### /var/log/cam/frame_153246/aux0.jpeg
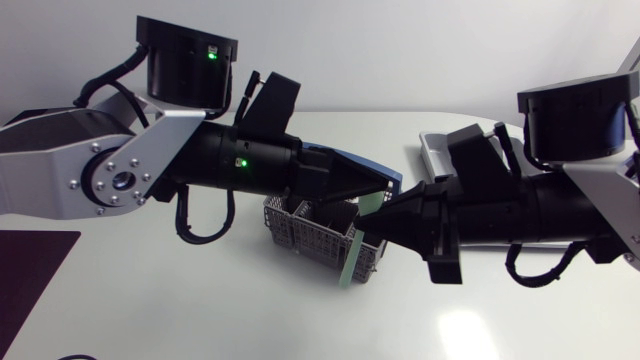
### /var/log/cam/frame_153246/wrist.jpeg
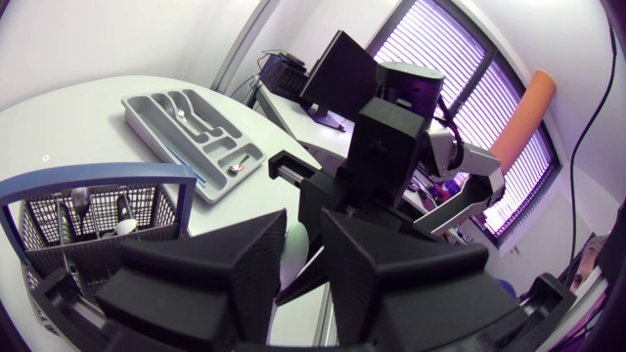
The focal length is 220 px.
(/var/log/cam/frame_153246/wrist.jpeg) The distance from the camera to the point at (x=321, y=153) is 1.17 metres.
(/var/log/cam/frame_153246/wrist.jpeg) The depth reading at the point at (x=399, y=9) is 1.75 metres.
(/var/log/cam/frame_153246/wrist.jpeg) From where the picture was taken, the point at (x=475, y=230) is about 1.74 metres away.
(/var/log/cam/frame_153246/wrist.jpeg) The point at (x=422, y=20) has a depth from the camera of 1.74 metres.
